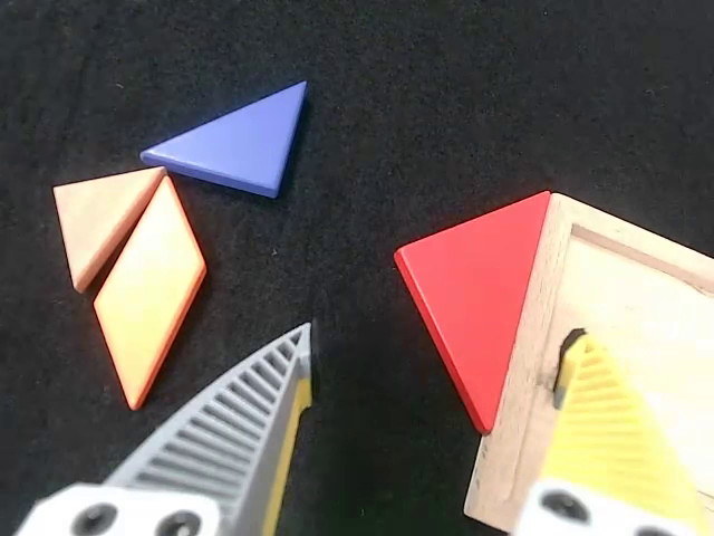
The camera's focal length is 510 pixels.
Q: Does the point at x=570, y=239 or the tan triangle at x=98, y=212 sit farther from the camera?
A: The point at x=570, y=239
Q: How long would a straight line from the purple triangle at x=239, y=146 to the red triangle at x=475, y=292 be? Give it in cm.
A: 9.9 cm
Q: How far does the camera sit from the red triangle at x=475, y=292? Give it in cm.
A: 17.5 cm
Q: Estimate the camera's range to the orange parallelogram at x=148, y=284. Give it in cm.
A: 16.1 cm
Q: The point at x=341, y=67 and the purple triangle at x=239, y=146: which is further from the camera?
A: The point at x=341, y=67
Q: Estimate the camera's range to the point at x=300, y=125. Give it in cm.
A: 19.9 cm
Q: Roughly how much farther back than the point at x=66, y=331 is the point at x=237, y=101? Give it in cm.
A: 3.9 cm
